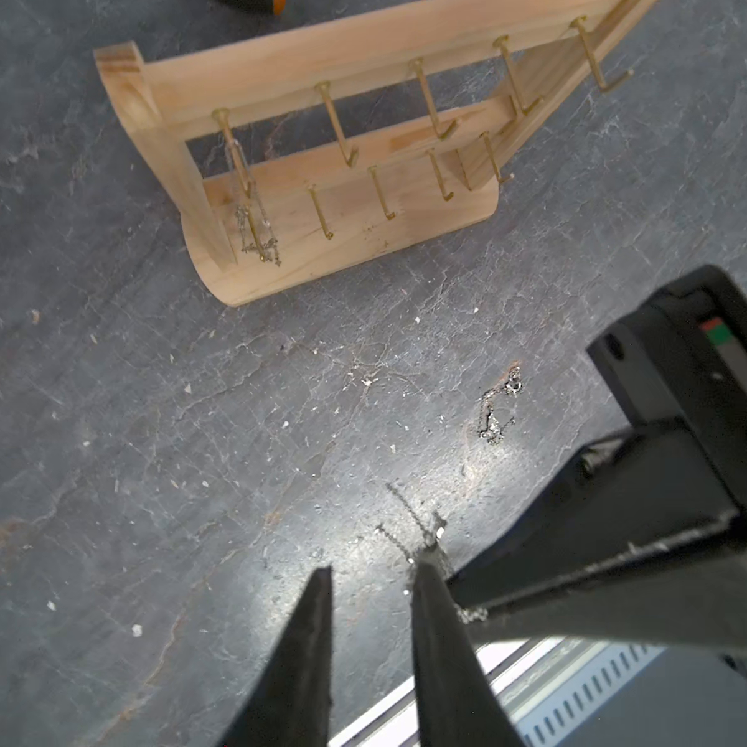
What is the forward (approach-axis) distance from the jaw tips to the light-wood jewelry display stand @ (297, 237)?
26.1 cm

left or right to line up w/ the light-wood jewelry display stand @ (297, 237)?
left

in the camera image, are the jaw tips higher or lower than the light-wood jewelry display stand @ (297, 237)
lower

